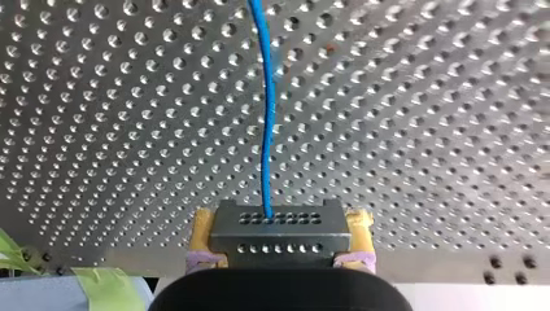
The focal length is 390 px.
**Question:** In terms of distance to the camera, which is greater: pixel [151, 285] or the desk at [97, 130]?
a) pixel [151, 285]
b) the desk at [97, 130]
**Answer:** a)

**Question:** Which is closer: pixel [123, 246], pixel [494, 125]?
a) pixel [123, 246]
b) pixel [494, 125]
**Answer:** b)

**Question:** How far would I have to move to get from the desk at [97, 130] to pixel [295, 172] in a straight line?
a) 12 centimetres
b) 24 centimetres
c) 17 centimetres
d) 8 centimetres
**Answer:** c)

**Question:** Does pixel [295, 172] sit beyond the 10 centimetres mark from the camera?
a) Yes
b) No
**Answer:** a)

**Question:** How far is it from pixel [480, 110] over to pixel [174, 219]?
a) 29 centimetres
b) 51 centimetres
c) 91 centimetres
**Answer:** a)

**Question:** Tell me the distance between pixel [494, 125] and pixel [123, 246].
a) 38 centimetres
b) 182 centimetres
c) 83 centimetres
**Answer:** a)

